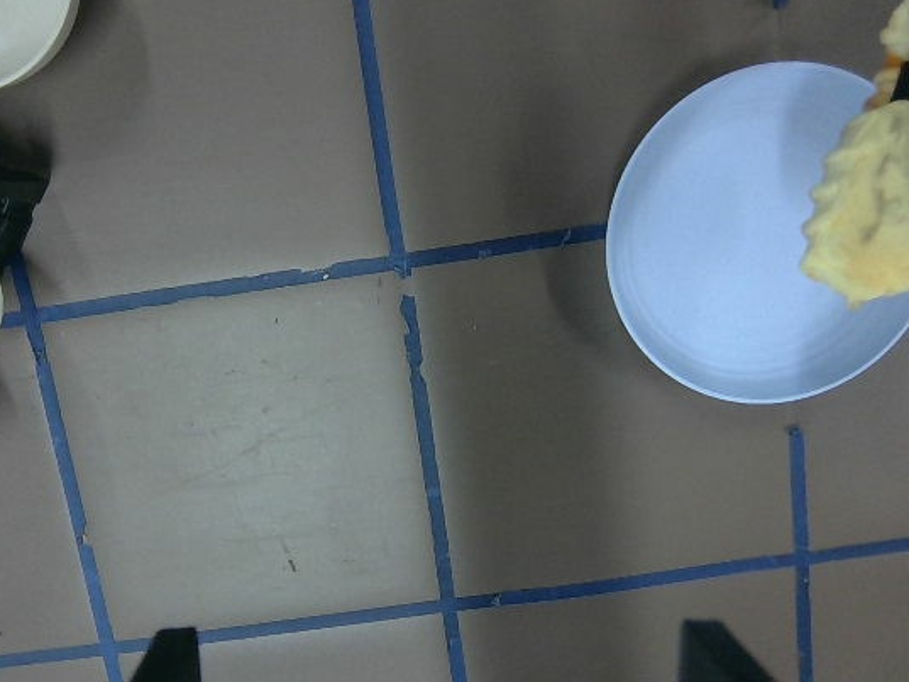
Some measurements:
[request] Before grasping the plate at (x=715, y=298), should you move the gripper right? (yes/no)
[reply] yes
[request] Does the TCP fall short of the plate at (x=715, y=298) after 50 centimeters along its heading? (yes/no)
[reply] no
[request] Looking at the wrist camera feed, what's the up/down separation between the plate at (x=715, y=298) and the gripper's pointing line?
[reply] 6.2 centimeters up
